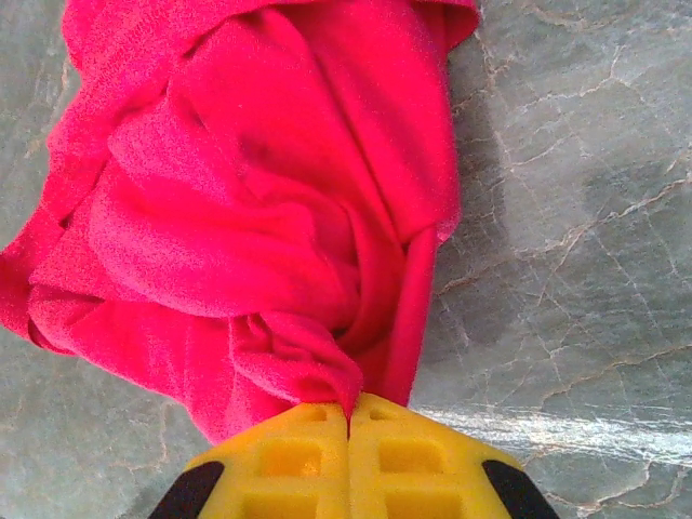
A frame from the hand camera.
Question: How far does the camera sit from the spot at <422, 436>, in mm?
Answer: 71 millimeters.

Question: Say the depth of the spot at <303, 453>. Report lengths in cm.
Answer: 7.2 centimeters.

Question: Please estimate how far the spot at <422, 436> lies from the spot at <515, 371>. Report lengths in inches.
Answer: 4.3 inches.

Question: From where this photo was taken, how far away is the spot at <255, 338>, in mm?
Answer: 103 millimeters.

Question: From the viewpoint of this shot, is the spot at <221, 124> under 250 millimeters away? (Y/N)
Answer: Y.

